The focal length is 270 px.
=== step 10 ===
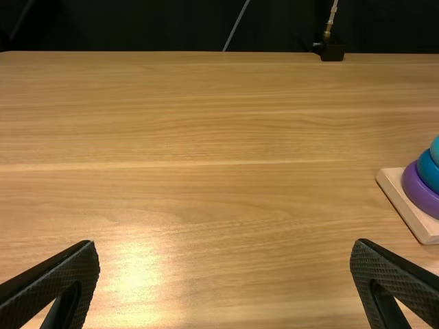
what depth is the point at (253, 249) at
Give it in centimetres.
About 23.2 cm
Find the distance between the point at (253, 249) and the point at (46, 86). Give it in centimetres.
About 42.8 cm
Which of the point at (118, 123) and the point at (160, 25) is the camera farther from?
The point at (160, 25)
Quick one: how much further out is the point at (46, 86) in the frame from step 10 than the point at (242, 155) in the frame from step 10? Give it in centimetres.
About 11.4 cm
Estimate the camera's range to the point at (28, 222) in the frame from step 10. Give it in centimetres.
About 24.5 cm
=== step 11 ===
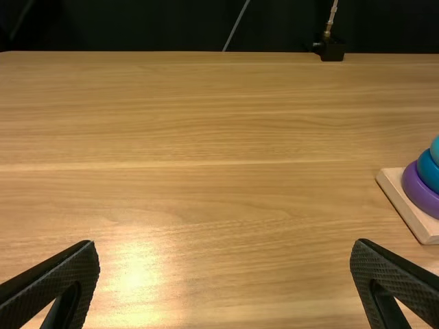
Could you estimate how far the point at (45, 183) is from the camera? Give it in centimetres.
About 28.1 cm
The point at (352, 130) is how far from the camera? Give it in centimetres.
About 37.0 cm
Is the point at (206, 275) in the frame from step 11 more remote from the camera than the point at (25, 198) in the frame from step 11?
No
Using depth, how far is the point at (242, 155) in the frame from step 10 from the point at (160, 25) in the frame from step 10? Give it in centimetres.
About 40.7 cm
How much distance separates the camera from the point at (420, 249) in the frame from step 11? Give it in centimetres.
About 23.6 cm
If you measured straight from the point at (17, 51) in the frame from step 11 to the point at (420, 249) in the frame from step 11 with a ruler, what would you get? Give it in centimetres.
About 73.4 cm
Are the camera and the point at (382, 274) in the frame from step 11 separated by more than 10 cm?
No
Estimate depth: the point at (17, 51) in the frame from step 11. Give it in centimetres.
About 54.1 cm
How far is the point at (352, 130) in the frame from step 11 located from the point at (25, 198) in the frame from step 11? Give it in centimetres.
About 39.9 cm
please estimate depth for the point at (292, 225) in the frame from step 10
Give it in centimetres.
About 25.2 cm
